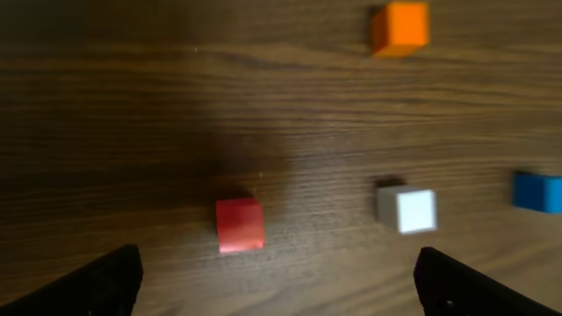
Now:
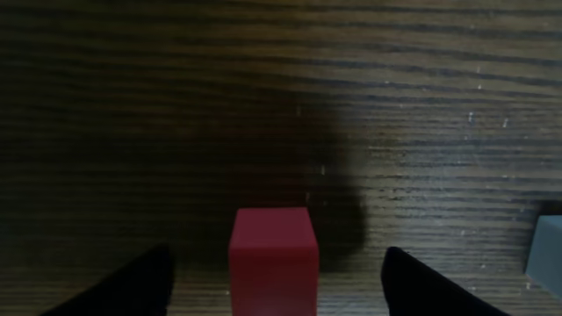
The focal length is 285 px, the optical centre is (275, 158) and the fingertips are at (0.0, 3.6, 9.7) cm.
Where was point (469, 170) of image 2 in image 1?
[337, 168]
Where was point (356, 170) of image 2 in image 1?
[279, 173]
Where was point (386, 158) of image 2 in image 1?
[294, 165]
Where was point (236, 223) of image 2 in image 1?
[218, 202]
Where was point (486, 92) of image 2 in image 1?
[335, 127]
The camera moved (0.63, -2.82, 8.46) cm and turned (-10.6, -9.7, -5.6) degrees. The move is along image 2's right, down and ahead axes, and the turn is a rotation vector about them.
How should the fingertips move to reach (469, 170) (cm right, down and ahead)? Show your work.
Match in image 1: (337, 168)
Lens distortion: small
Without the rotation = (337, 168) rotated by (10.6, 9.7, 5.6) degrees = (392, 123)
Disparity in x = 392 - 469 = -77 px
Pixels from centre = 392 - 275 = 117 px
Depth = (focal length * move right - pixels from centre * move ahead) / disparity = (285 * 0.63 - 117 * 8.46) / (-77) = (179.55 - 989.82) / (-77) = -810.27 / (-77) = 10.5 cm
Right of the camera = (x - centre x) * depth / focal length = (469 - 275) * 10.5 / 285 = 7.1 cm
Down from the camera = (y - centre y) * depth / focal length = (170 - 158) * 10.5 / 285 = 0.4 cm
From the fingertips = (right, down, depth) - fingertips = (7.1, 0.4, 10.5) - (0.0, 3.6, 9.7) = (7.1, -3.2, 0.8) cm
Would the fingertips close on that exact spot? no
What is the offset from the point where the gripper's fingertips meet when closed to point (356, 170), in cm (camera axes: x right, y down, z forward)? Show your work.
Match in image 1: (279, 173)
Lens distortion: small
Without the rotation = (279, 173) rotated by (10.6, 9.7, 5.6) degrees = (329, 123)
Disparity in y = 123 - 170 = -47 px
Pixels from centre = 123 - 158 = -35 px
Depth = (focal length * move down - pixels from centre * move ahead) / disparity = (285 * (-2.82) - (-35) * 8.46) / (-47) = (-803.7 - (-296.1)) / (-47) = -507.6 / (-47) = 10.8 cm
Right of the camera = (x - centre x) * depth / focal length = (356 - 275) * 10.8 / 285 = 3.1 cm
Down from the camera = (y - centre y) * depth / focal length = (170 - 158) * 10.8 / 285 = 0.5 cm
From the fingertips = (right, down, depth) - fingertips = (3.1, 0.5, 10.8) - (0.0, 3.6, 9.7) = (3.1, -3.1, 1.1) cm
Would the fingertips close on that exact spot? no
